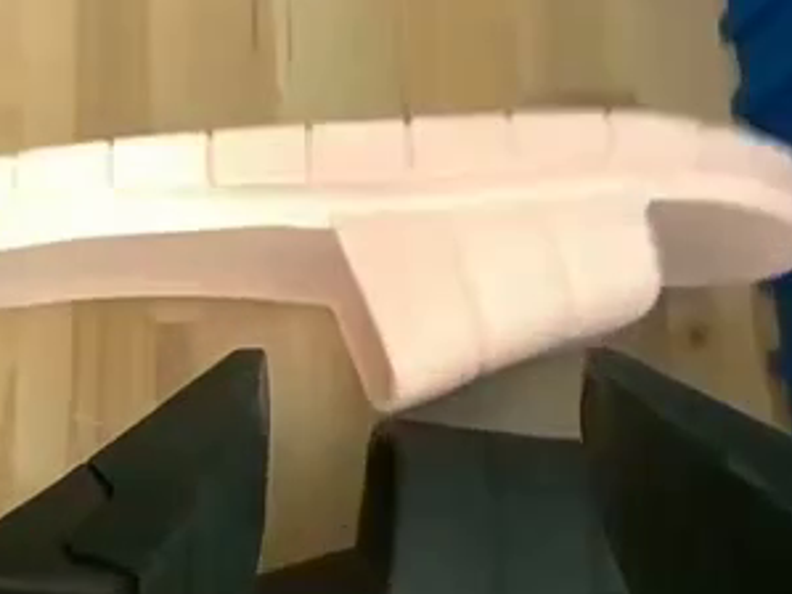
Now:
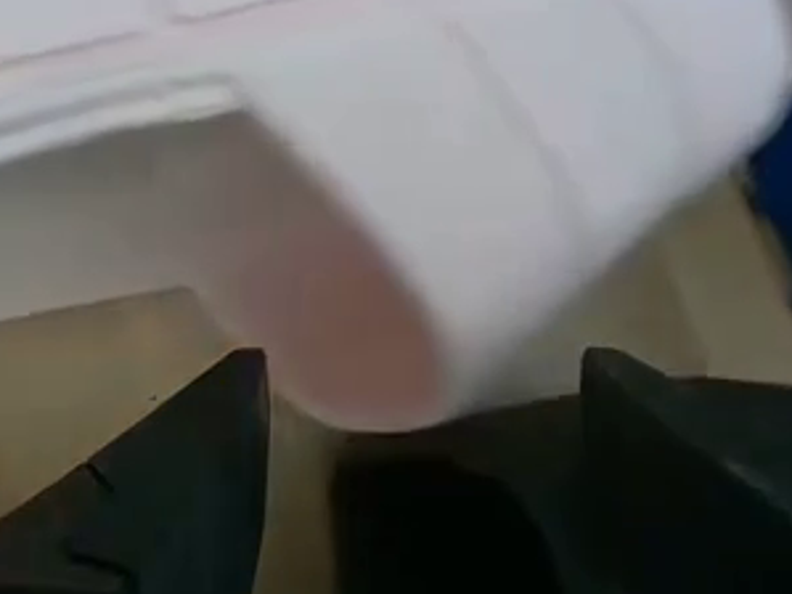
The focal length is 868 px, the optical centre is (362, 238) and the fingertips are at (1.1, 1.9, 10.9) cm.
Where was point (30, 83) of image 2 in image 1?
[248, 197]
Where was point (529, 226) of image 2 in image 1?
[452, 327]
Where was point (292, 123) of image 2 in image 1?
[354, 243]
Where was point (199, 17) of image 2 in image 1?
[329, 183]
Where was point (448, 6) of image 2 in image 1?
[449, 204]
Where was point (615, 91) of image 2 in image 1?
[524, 268]
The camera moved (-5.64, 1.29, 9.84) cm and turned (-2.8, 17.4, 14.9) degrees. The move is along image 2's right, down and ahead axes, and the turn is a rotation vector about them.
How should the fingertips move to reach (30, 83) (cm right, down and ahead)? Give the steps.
In image 1: (248, 197)
Lens distortion: small
With the camera's turn undone = (248, 197) rotated by (2.8, -17.4, -14.9) degrees = (-52, 219)
Disparity in y = 219 − 83 = 136 px
Pixels from centre = 219 − 238 = -19 px
Depth = (focal length × move down − pixels from centre × move ahead) / disparity = (868 × 1.29 − (-19) × 9.84) / 136 = (1119.72 − (-186.96)) / 136 = 1306.68 / 136 = 9.6 cm
Right of the camera = (x − centre x) × depth / focal length = (30 − 362) × 9.6 / 868 = -3.7 cm
Down from the camera = (y − centre y) × depth / focal length = (83 − 238) × 9.6 / 868 = -1.7 cm
From the fingertips = (right, down, depth) − fingertips = (-3.7, -1.7, 9.6) − (1.1, 1.9, 10.9) = (-4.8, -3.6, -1.3) cm
Between the fingers? no
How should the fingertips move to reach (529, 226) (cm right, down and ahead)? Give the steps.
In image 1: (452, 327)
Lens distortion: small
With the camera's turn undone = (452, 327) rotated by (2.8, -17.4, -14.9) degrees = (204, 293)
Disparity in x = 204 − 529 = -325 px
Pixels from centre = 204 − 362 = -158 px
Depth = (focal length × move right − pixels from centre × move ahead) / disparity = (868 × (-5.64) − (-158) × 9.84) / (-325) = (-4895.52 − (-1554.72)) / (-325) = -3340.8 / (-325) = 10.3 cm
Right of the camera = (x − centre x) × depth / focal length = (529 − 362) × 10.3 / 868 = 2.0 cm
Down from the camera = (y − centre y) × depth / focal length = (226 − 238) × 10.3 / 868 = -0.1 cm
From the fingertips = (right, down, depth) − fingertips = (2.0, -0.1, 10.3) − (1.1, 1.9, 10.9) = (0.9, -2.0, -0.6) cm
Between the fingers? no
